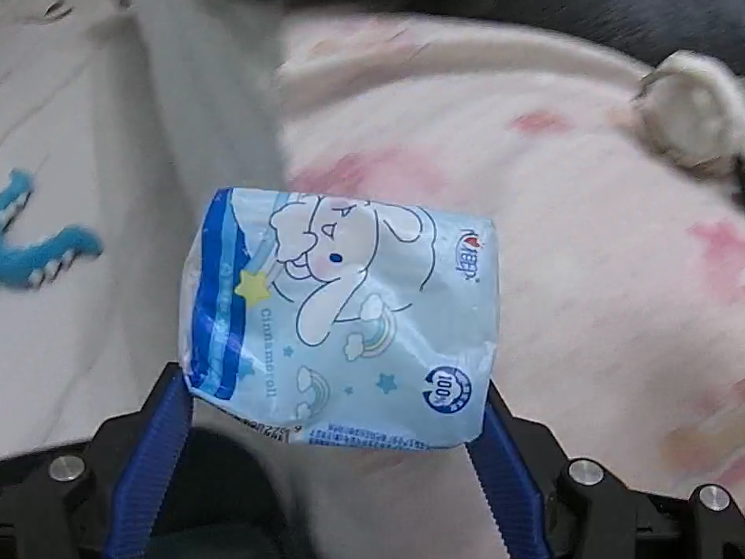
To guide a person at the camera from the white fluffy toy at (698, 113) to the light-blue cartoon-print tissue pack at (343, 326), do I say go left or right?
Left.

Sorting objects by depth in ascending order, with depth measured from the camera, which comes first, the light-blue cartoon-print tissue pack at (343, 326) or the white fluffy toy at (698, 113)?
The light-blue cartoon-print tissue pack.

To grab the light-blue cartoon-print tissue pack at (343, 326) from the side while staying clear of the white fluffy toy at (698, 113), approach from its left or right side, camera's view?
Left.

